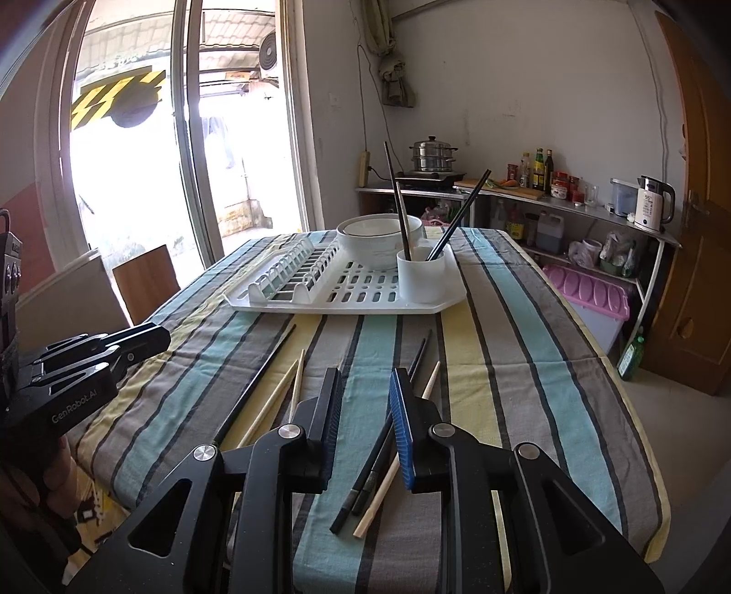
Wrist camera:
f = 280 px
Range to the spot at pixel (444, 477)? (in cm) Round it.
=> 6 cm.
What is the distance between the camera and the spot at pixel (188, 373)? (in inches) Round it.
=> 12 in.
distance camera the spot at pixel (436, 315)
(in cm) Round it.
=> 37 cm.
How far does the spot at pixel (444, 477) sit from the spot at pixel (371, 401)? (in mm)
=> 199 mm.
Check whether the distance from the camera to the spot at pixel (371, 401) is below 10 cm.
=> No.
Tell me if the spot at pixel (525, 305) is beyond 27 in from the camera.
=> No.
